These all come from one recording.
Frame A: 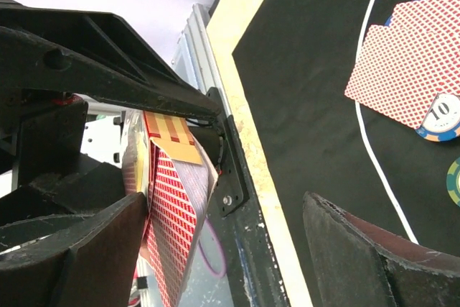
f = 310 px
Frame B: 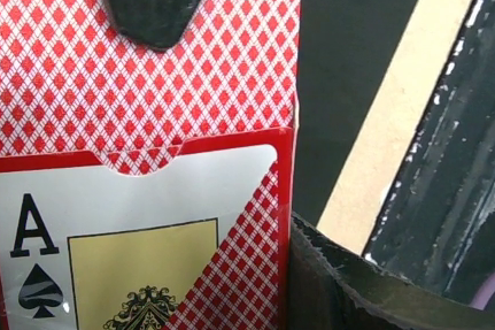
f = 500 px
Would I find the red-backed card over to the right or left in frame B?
left
